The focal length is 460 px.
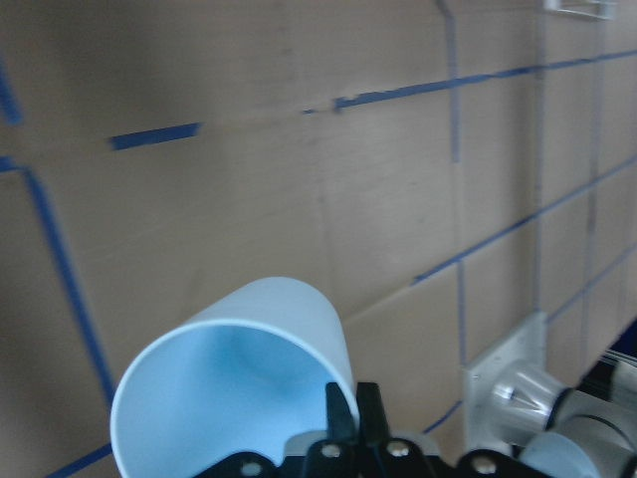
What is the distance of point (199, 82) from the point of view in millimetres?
370

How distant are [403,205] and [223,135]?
0.257 meters

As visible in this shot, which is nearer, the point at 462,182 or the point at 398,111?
the point at 398,111

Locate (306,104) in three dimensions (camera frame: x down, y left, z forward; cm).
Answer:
(-12.9, 1.6, 44.2)

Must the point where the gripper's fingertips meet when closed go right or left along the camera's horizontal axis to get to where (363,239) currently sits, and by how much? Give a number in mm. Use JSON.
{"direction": "right", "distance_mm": 36}

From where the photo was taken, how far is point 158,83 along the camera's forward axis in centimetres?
35.0

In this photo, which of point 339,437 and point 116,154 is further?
point 116,154

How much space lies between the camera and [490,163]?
67.8cm

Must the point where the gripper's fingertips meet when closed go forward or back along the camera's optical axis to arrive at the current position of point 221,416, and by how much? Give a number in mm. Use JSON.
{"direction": "forward", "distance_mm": 25}

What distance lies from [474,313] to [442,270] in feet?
0.429

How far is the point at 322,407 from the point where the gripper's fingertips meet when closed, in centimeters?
3.7

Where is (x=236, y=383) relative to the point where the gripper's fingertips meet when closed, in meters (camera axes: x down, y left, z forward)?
(0.005, 0.050, 0.042)

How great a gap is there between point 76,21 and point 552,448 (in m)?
0.686

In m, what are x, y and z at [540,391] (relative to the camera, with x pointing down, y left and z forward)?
(0.255, -0.362, 0.763)

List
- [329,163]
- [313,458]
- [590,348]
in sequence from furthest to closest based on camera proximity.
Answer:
[590,348] → [329,163] → [313,458]

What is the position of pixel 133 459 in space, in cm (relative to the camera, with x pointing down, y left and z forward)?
(7.1, 6.0, 14.6)

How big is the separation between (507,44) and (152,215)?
55.0cm

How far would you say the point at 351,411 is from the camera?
0.433ft

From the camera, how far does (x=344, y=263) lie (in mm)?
519

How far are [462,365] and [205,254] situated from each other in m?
0.503

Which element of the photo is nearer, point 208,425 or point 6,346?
point 208,425

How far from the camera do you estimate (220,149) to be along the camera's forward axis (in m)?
0.393

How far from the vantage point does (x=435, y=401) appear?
70.4cm

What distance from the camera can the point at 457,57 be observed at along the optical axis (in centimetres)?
58.2

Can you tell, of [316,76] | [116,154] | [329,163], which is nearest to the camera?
[116,154]

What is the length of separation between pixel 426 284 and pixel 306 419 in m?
0.460

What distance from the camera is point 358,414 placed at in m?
0.135
